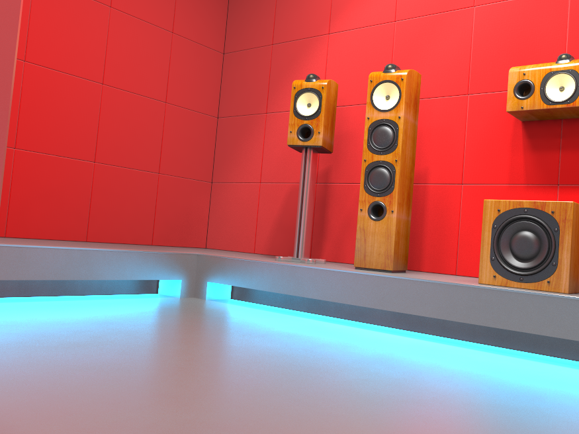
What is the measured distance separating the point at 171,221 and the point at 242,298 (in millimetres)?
1097

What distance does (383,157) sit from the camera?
290cm

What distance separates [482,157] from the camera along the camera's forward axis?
3137mm

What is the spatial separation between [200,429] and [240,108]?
3.45m

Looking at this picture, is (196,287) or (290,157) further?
(290,157)

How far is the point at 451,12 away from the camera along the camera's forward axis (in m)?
3.32

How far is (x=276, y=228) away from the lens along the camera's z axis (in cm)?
403

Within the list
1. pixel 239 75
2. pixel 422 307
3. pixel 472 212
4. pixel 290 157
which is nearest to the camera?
pixel 422 307

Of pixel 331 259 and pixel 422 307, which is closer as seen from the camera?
pixel 422 307

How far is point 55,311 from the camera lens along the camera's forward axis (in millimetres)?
2408

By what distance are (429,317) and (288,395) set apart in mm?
1161

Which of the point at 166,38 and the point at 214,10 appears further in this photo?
the point at 214,10

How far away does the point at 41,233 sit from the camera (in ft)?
11.4

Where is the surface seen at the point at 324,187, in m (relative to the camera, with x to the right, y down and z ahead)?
(0.23, -0.19, 3.79)

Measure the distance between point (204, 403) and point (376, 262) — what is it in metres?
1.71

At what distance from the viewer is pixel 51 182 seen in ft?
11.5

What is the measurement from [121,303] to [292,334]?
38.1 inches

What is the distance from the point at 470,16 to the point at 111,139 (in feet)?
7.57

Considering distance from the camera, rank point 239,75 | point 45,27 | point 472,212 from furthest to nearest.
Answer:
point 239,75
point 45,27
point 472,212

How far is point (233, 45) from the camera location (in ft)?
14.6

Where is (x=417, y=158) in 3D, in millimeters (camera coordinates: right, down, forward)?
(741, -340, 3383)

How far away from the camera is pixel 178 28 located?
4.16 metres

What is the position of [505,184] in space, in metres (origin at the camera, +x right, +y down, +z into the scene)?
(1.13, -0.17, 3.05)
